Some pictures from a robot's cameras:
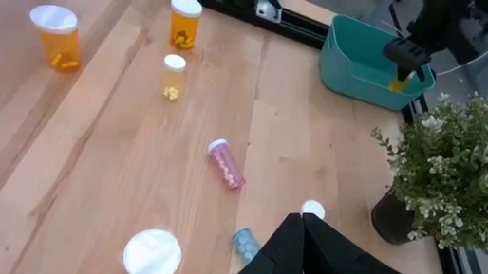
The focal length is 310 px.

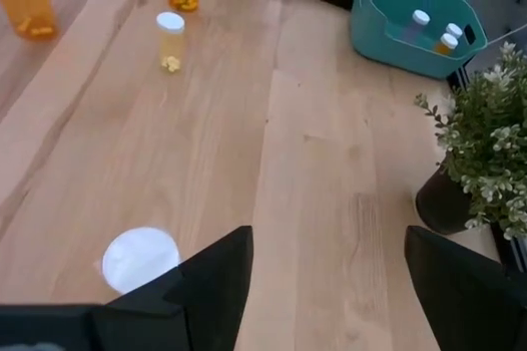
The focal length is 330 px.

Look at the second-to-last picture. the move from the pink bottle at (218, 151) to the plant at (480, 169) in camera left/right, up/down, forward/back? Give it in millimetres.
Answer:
right: 259 mm; down: 24 mm; back: 103 mm
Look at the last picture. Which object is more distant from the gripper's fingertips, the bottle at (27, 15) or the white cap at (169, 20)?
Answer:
the bottle
